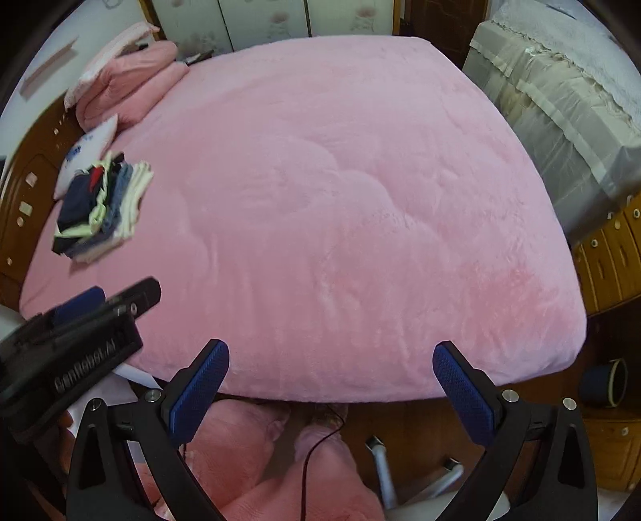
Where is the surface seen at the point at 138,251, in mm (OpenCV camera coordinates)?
(-578, -76, 597)

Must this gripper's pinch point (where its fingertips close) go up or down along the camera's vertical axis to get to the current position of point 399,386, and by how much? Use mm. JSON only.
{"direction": "down", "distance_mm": 200}

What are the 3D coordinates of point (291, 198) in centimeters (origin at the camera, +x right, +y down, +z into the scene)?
(-9.5, -21.1, 64.9)

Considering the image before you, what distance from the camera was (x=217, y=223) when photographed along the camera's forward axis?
0.623m

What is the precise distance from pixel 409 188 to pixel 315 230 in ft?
1.029

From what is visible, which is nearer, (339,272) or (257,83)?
(339,272)

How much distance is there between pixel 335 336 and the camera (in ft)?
1.688

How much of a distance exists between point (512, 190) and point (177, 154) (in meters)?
1.252

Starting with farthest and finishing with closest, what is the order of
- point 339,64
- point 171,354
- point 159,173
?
point 339,64 → point 159,173 → point 171,354

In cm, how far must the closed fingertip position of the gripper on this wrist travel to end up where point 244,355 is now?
43.6

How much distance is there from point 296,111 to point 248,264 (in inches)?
27.03

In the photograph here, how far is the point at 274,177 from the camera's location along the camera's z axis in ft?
2.235

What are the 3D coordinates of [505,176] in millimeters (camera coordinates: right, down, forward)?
(656, -364, 668)

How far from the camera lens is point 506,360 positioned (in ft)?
1.540

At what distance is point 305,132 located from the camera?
2.520ft

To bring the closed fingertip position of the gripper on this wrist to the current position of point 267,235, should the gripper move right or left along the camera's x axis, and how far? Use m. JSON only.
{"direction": "left", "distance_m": 0.148}

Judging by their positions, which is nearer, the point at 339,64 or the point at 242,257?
the point at 242,257

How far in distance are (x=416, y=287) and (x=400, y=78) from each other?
116.0 centimetres

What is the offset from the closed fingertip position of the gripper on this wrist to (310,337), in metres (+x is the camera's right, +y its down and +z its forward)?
(-0.033, 0.094, 0.386)

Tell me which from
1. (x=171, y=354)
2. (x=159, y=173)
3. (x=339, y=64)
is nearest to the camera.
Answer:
(x=171, y=354)

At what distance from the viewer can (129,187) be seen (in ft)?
2.229

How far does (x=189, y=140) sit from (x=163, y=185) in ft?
0.844

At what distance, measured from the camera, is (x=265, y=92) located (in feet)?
2.993

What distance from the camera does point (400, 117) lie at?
0.806 meters

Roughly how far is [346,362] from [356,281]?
18.2 centimetres

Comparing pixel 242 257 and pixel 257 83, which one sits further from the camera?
pixel 257 83

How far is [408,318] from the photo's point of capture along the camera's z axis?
524mm
